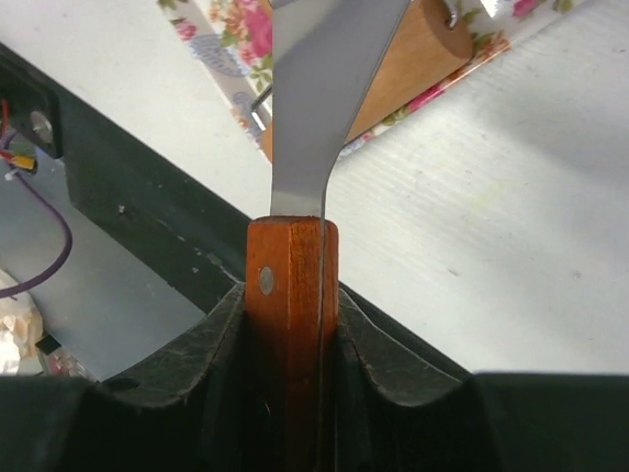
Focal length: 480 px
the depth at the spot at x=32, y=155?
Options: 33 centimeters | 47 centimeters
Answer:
47 centimeters
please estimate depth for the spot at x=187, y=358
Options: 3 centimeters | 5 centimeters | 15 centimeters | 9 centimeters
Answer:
9 centimeters
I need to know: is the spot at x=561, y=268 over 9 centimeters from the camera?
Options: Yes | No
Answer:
Yes
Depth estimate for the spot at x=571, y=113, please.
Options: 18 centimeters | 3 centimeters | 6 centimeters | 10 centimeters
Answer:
18 centimeters
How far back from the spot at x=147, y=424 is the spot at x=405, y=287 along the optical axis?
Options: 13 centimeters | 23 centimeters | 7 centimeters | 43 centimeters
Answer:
23 centimeters
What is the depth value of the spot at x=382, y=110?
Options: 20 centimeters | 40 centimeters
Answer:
20 centimeters
